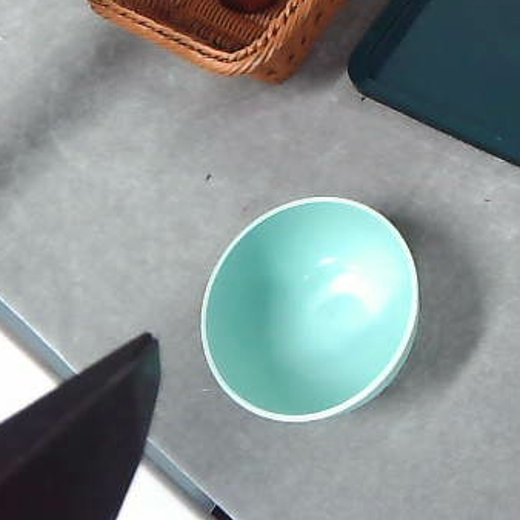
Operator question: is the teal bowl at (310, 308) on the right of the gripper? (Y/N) N
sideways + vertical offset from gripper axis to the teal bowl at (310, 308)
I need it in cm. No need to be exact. left by 2 cm, then down by 14 cm
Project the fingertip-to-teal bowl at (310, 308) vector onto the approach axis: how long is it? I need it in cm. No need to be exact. 25 cm
